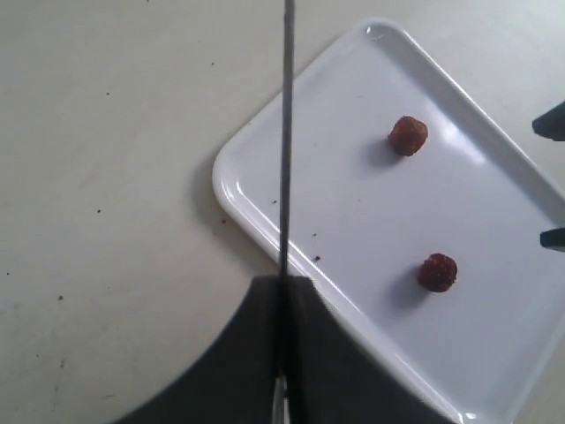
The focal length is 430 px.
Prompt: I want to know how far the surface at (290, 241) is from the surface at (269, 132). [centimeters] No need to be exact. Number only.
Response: 8

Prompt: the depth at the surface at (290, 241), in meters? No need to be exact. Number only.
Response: 0.28

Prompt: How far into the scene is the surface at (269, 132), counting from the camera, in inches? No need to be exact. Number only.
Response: 12

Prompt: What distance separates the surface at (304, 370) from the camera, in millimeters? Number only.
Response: 73

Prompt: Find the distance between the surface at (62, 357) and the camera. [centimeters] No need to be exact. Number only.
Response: 24

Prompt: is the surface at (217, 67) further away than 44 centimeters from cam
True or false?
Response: False

